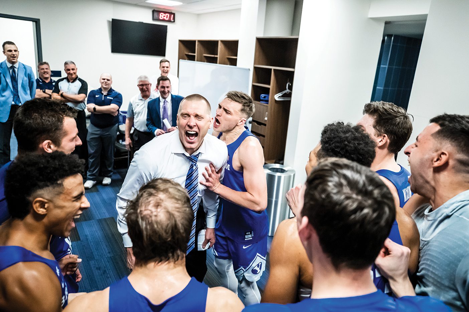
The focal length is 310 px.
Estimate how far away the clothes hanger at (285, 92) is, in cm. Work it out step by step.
Opposite edges: (290, 84), (275, 100)
Actual size ≈ 30.2 cm
Size in the image = √((290 − 275)² + (100 − 84)²) = 22 px
Depth = focal length × actual size ÷ size in the image = 310 × 30.2 ÷ 22 = 425.5 cm
